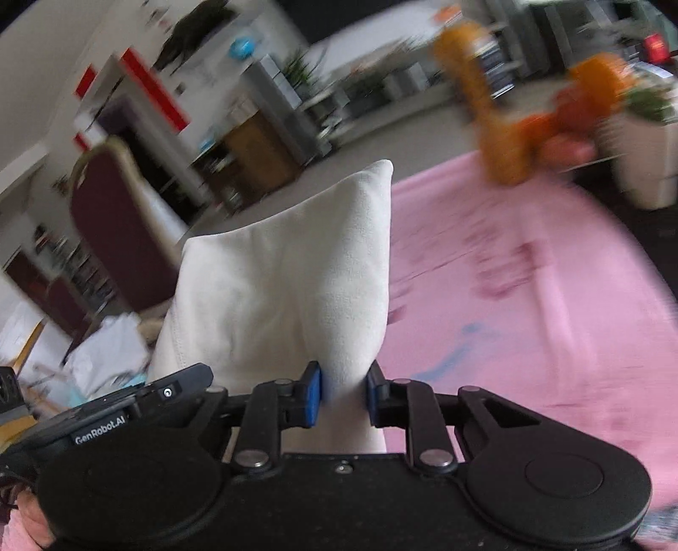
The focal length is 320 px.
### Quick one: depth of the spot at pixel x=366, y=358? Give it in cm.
The depth is 13.0 centimetres.

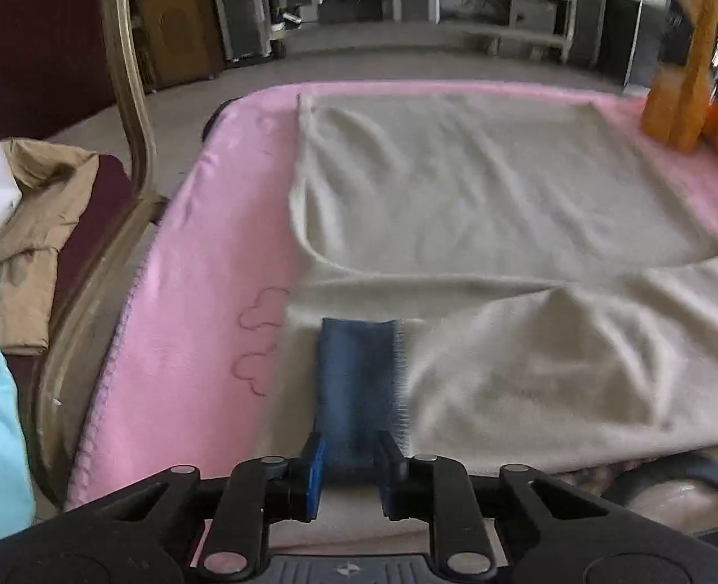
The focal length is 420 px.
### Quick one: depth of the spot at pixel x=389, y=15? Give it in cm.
The depth is 183.4 centimetres.

